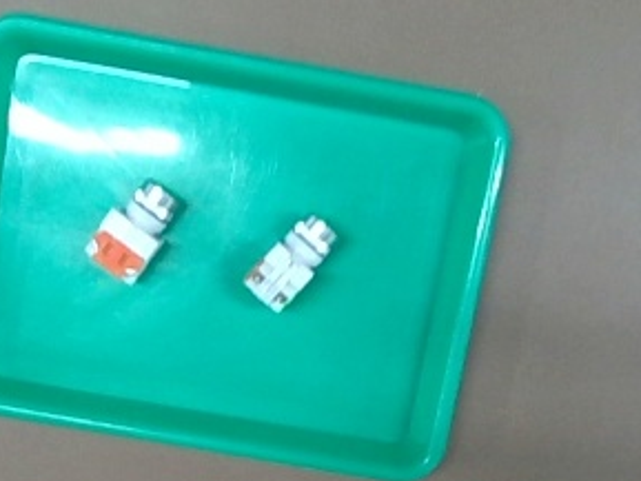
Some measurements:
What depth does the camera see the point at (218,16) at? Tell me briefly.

Roughly 22.3 inches.

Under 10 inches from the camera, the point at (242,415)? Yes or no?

no

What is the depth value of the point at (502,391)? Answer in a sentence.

Its depth is about 23.1 inches.

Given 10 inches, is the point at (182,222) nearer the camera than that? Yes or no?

no

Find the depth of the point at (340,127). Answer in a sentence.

It's about 22.6 inches away.

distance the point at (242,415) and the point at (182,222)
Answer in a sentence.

They're about 5.4 inches apart.

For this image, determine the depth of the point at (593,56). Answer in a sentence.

I'd estimate 23.0 inches.

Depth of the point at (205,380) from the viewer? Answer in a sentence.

The point at (205,380) sits about 22.7 inches away.

